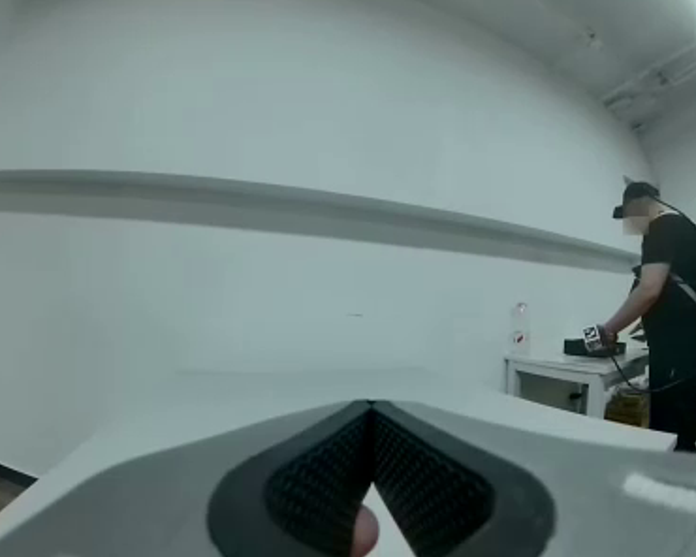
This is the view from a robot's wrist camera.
Question: The spot at pixel column 565, row 93 — depth?
Answer: The camera is 63.6 inches from the spot at pixel column 565, row 93.

Question: The spot at pixel column 228, row 47 — depth?
Answer: The camera is 39.5 inches from the spot at pixel column 228, row 47.

Question: The spot at pixel column 427, row 315 — depth?
Answer: The camera is 49.2 inches from the spot at pixel column 427, row 315.

Question: The spot at pixel column 239, row 360 — depth?
Answer: The camera is 40.4 inches from the spot at pixel column 239, row 360.

